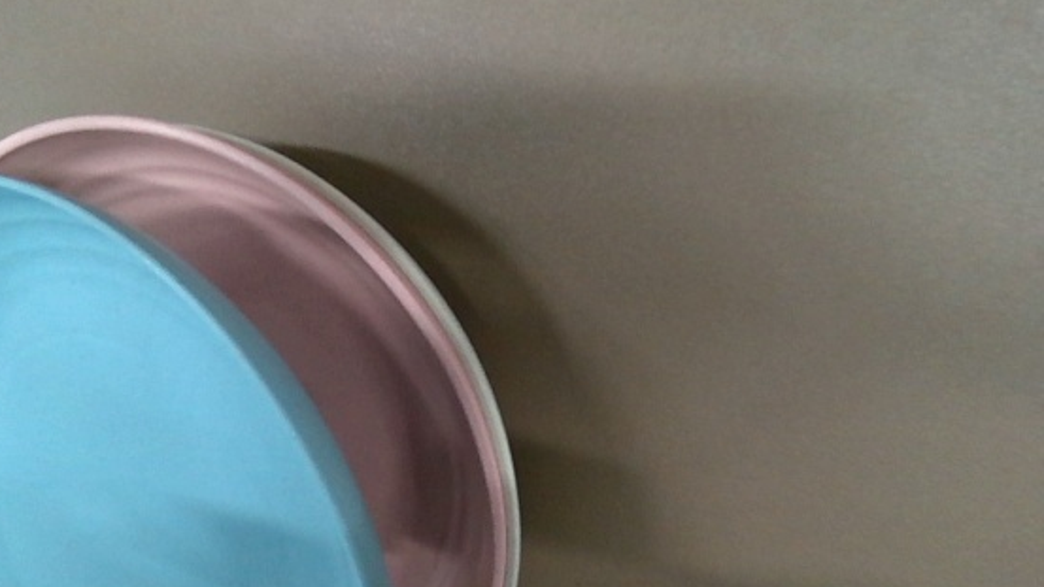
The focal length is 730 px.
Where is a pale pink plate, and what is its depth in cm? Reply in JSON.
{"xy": [308, 267], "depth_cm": 17.6}
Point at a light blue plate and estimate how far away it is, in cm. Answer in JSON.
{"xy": [106, 533], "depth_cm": 18.4}
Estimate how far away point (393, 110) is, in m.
0.190
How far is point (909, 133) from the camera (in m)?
0.146
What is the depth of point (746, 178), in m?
0.161
